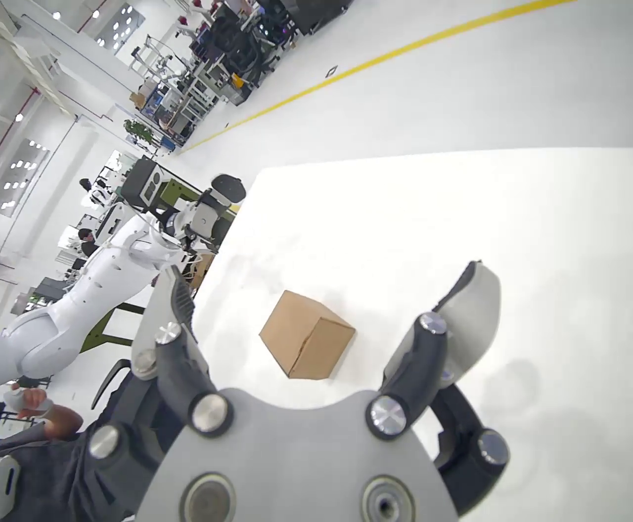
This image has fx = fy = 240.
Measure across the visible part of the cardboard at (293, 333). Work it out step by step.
Actual size ~ 11.3 cm
Edge pixels: (268, 318), (338, 360)
Size in the image = sqrt((338 - 268)**2 + (360 - 318)**2) = 82 px
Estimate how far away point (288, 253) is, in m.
0.507
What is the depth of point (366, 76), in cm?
183.0
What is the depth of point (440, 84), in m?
1.273
